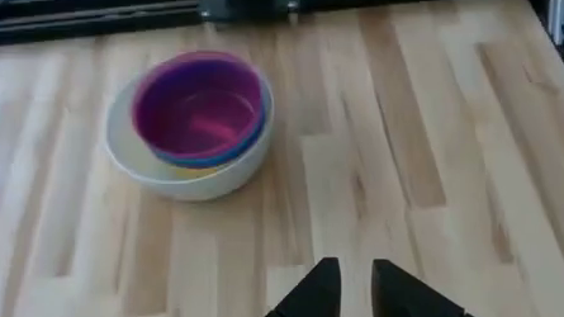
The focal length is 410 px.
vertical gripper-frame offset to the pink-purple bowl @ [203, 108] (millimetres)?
up by 14 mm

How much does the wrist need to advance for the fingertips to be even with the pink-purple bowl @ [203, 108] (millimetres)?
329 mm

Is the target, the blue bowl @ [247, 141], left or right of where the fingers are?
left

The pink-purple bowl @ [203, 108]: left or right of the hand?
left

